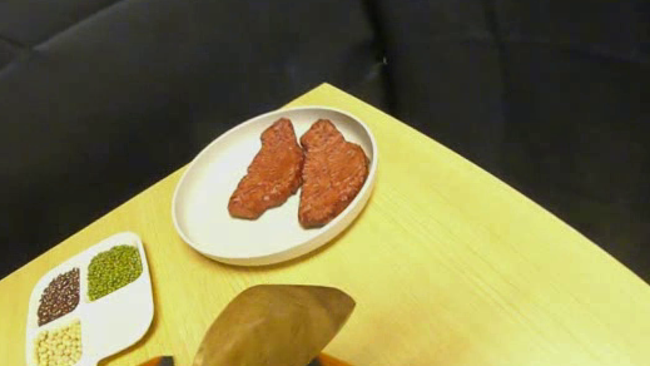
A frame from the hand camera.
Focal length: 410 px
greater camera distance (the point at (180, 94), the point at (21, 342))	The point at (180, 94).
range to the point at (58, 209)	504 mm.
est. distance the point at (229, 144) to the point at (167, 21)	247 mm.
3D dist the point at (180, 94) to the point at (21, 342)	448 mm.
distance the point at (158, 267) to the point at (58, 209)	290 mm.
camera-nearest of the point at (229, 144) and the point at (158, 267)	The point at (158, 267).
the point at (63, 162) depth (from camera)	483 mm.
